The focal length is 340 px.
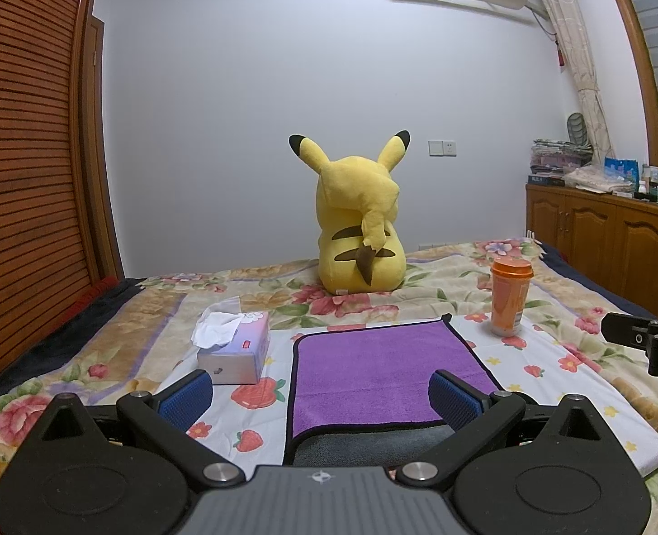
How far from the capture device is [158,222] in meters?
1.774

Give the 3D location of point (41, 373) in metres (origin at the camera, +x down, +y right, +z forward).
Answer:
(0.179, -0.522, 0.419)

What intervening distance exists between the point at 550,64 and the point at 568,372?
225.8 centimetres

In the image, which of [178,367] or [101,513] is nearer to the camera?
[101,513]

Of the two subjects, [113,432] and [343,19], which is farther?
[343,19]

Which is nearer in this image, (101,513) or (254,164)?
(101,513)

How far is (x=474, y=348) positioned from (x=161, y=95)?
196.0 centimetres

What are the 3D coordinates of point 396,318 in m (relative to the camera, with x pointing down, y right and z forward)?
(0.109, 0.145, 0.710)

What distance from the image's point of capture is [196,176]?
1.724 metres

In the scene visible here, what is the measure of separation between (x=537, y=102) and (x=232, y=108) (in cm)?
188.4

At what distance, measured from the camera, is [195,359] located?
54.0cm

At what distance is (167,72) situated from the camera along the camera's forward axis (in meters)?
1.539

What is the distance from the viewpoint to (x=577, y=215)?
1.393 metres

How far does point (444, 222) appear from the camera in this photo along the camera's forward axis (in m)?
1.895

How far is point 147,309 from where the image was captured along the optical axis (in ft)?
2.519

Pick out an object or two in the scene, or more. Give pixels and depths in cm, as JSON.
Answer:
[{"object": "purple towel", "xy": [383, 366], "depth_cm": 49.4}, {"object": "bed", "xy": [148, 312], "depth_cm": 75.5}]

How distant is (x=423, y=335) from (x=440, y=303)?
0.199 meters

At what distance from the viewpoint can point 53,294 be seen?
625 millimetres
